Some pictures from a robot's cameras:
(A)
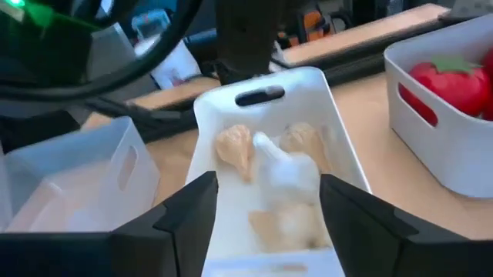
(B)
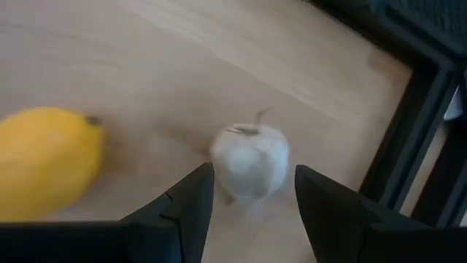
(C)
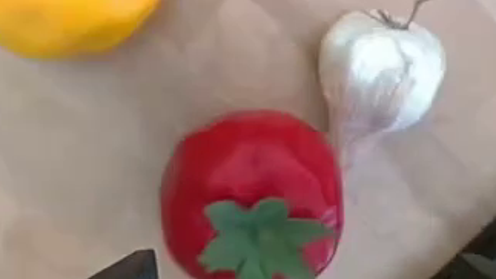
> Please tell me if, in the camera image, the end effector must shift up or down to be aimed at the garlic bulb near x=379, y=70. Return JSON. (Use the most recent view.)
{"estimate": "up"}
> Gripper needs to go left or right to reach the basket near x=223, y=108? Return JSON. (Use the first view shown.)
{"estimate": "left"}
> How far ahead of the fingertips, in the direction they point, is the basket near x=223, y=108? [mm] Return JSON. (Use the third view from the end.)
{"estimate_mm": 190}
